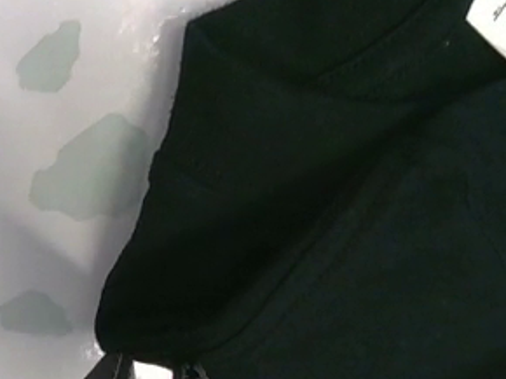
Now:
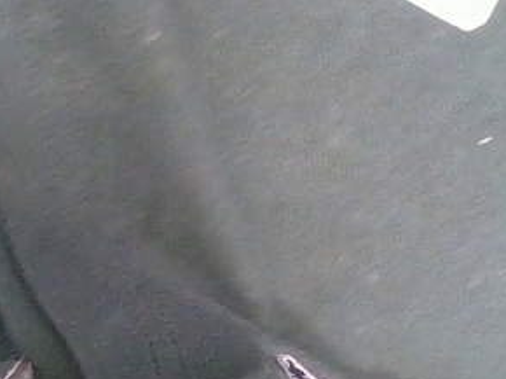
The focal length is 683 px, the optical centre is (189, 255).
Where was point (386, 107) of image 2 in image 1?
out of view
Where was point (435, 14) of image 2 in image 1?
out of view
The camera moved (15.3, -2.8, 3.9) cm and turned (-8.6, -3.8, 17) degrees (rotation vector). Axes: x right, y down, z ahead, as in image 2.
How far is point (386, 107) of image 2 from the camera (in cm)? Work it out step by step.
In image 1: out of view, so can't triangulate
Estimated depth ≈ 16.7 cm
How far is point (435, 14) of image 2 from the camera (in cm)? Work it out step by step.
In image 1: out of view, so can't triangulate
Estimated depth ≈ 16.1 cm
